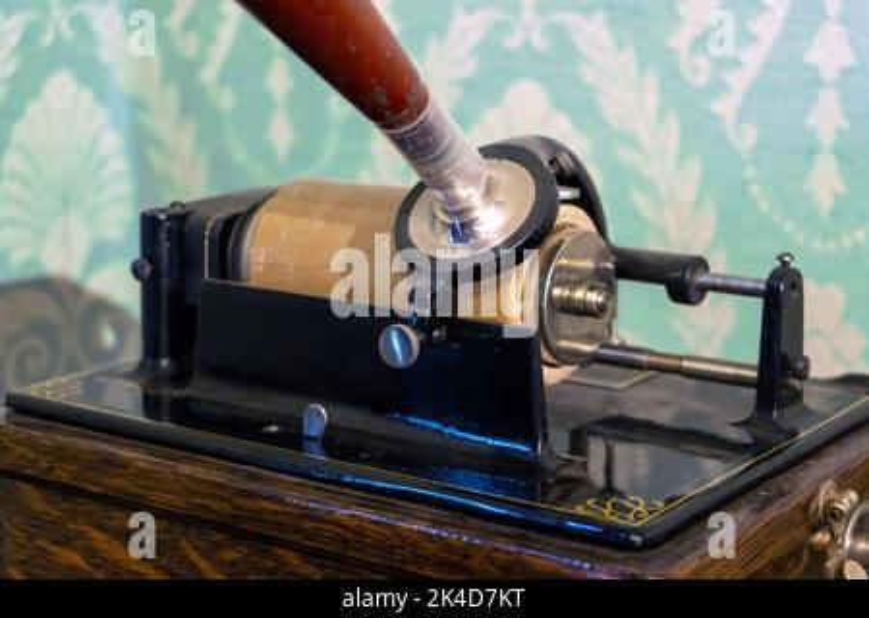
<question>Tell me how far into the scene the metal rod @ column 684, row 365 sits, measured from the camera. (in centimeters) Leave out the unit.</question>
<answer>78.4</answer>
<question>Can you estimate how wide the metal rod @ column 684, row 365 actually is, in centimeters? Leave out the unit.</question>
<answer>0.7</answer>
